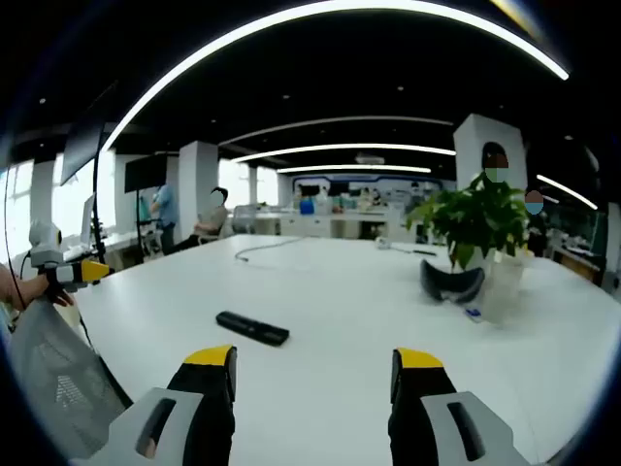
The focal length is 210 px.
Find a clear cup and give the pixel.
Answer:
(502, 284)

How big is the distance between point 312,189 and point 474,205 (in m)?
4.81

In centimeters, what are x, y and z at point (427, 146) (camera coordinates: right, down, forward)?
(262.5, -235.7, 365.8)

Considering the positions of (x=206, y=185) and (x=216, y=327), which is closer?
(x=216, y=327)

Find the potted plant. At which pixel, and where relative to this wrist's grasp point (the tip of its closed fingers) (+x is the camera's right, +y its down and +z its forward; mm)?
(472,221), offset (360, -121, 236)

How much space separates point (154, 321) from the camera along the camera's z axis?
321mm

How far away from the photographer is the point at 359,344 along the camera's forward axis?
0.985 ft

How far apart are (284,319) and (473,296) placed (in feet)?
1.41

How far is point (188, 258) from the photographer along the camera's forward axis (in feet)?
2.62

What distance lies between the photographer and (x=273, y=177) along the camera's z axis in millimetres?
5042

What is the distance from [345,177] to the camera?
4868 millimetres

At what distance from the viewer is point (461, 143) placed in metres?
2.39

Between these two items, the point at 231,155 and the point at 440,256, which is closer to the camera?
the point at 440,256

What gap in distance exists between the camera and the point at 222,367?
78 millimetres

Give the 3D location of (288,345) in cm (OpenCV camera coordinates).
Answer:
(-3.6, 15.2, 30.4)

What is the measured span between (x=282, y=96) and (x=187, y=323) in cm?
305.8

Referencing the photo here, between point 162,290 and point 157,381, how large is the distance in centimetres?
36.5

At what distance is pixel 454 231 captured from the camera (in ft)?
1.39

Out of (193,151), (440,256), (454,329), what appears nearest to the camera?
(454,329)
